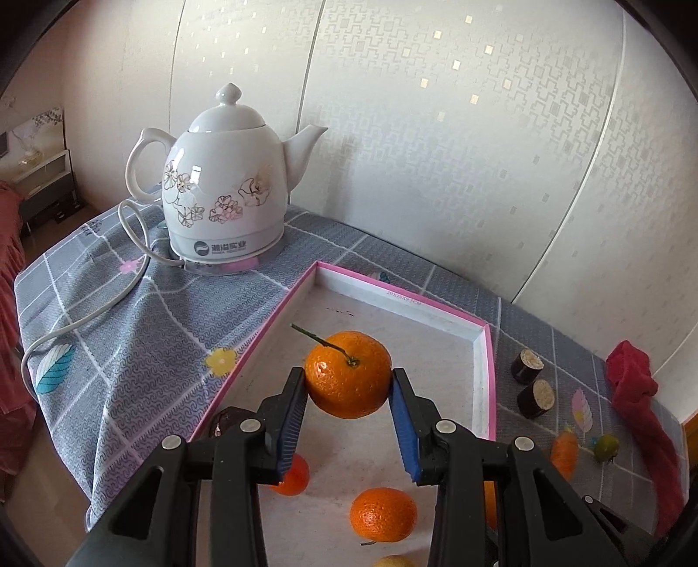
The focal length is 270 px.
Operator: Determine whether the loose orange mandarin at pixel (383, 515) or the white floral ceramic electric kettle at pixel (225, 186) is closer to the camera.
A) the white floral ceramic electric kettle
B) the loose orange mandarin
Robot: B)
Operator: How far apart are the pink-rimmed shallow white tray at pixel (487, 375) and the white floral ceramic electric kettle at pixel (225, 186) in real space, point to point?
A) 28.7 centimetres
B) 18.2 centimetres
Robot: A)
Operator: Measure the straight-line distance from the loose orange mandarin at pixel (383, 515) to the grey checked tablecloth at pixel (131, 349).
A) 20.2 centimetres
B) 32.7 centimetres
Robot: A)
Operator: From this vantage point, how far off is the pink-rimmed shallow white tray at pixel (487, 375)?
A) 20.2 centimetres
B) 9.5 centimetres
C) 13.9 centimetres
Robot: A)
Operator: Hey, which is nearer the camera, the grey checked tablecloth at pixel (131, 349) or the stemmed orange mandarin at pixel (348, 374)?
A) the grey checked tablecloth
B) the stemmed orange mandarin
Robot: B)
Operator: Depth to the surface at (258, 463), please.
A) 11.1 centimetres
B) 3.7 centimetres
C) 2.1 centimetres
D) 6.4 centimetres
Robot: D)
